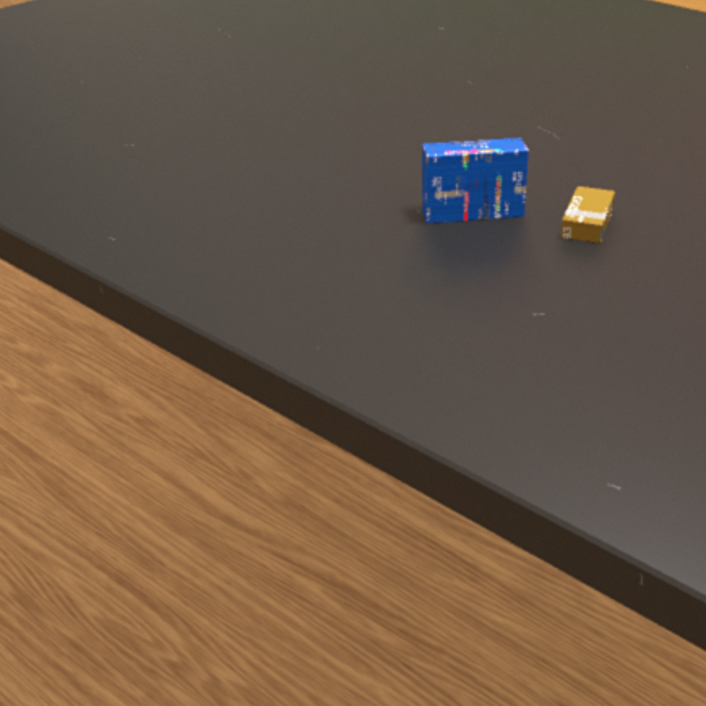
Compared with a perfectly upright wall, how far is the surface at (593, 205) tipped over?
90°

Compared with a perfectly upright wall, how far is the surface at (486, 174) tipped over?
0°

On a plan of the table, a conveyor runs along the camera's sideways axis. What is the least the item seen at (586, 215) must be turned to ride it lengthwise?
70°

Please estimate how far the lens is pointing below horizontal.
34°

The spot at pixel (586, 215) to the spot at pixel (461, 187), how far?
83 mm

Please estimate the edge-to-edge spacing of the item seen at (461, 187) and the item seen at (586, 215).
29 mm

